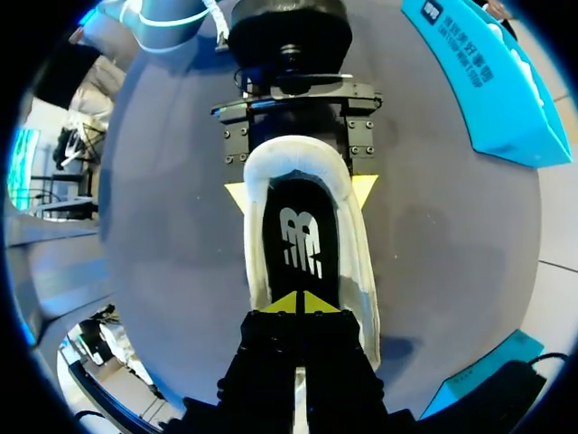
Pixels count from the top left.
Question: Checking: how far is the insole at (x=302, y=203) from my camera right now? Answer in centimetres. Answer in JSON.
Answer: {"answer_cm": 13.6}

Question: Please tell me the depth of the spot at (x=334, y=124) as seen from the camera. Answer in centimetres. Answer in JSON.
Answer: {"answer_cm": 18.0}

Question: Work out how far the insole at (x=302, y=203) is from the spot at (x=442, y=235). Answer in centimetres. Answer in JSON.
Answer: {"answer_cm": 17.4}

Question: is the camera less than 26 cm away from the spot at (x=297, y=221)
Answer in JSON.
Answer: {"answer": true}

